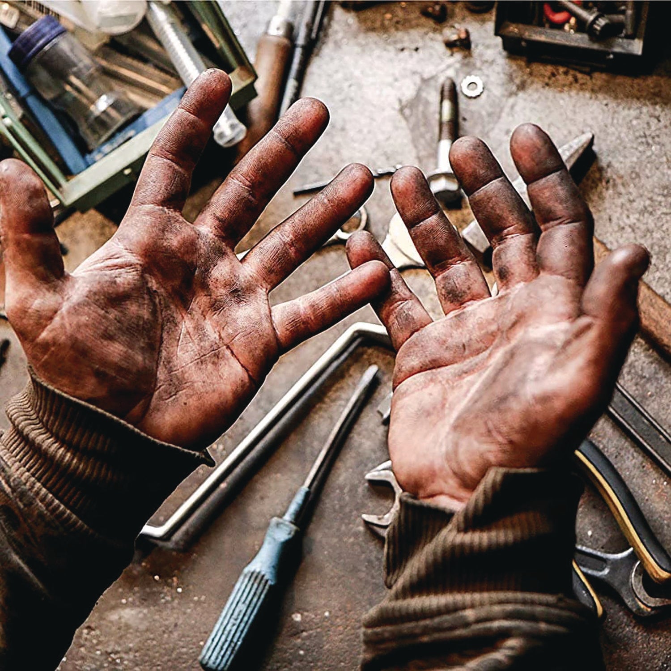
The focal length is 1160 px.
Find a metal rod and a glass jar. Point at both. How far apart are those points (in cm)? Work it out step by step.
Metal rod: pixel (268, 422), depth ~ 81.7 cm
Glass jar: pixel (71, 80), depth ~ 86.1 cm
Gap in the image plane ~ 29.2 cm
Depth gap = 86.1 - 81.7 = 4.4 cm
Straight-line distance = sqrt(gap in the image plane**2 + depth gap**2) = sqrt(29.2**2 + 4.4**2) = 29.5 cm
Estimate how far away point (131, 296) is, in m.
0.668
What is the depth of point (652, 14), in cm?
84.4
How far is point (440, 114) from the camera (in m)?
0.880
